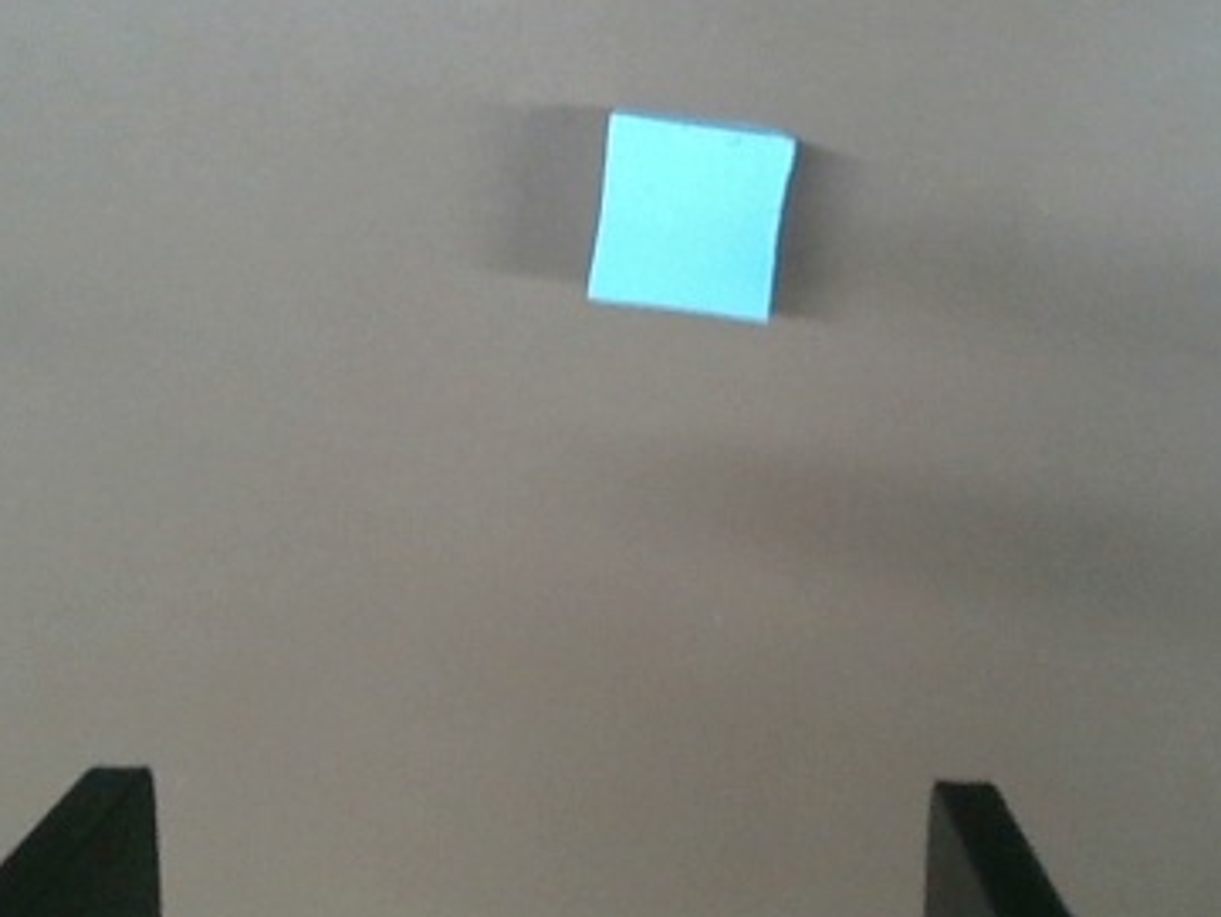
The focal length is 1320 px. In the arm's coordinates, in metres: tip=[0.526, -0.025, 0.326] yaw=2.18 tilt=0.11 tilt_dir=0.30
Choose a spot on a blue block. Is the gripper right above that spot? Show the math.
Blue block: at (695, 194)
Going straight down, the gripper lands at: (627, 359)
Gap right in the image ≈ 0.025 m
Gap up in the image ≈ 0.064 m
Image right, in the arm's axes = (cos(yaw), sin(yaw)) = (cos(2.18), sin(2.18)) = (-0.572, 0.820)
Image up, in the arm's axes = (-sin(yaw), cos(yaw)) = (-0.820, -0.572)
Move = gap right × image right + gap up × image up = 0.025 × (-0.572, 0.820) + 0.064 × (-0.820, -0.572) = (-0.067, -0.016) m
Target = tip + move = (0.526, -0.025) + (-0.067, -0.016) = (0.459, -0.041) m
Length of the move = √((-0.067)² + (-0.016)²) = 0.069 m
Lined up (within 0.02 m)? 0.069 ≥ 0.02, so no
